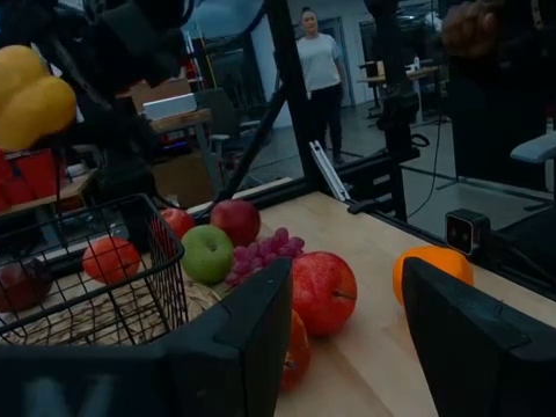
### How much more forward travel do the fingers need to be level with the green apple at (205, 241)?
The green apple at (205, 241): 37.1 cm.

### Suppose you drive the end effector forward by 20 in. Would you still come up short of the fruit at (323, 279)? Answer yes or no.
No

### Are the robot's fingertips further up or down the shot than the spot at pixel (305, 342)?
The robot's fingertips are further up in the shot.

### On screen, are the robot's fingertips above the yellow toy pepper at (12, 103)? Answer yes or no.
No.

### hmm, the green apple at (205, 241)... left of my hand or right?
Pretty sure it's left.

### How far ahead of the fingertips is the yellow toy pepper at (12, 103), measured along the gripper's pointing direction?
22.2 cm or so.

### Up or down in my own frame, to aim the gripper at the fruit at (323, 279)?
In the tool frame, the vertical direction toward the fruit at (323, 279) is down.

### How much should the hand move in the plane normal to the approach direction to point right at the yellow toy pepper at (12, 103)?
You'd move 26.6 cm left and 3.5 cm up.

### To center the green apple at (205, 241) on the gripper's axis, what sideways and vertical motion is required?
Move the gripper 16.8 cm left and 15.7 cm down.

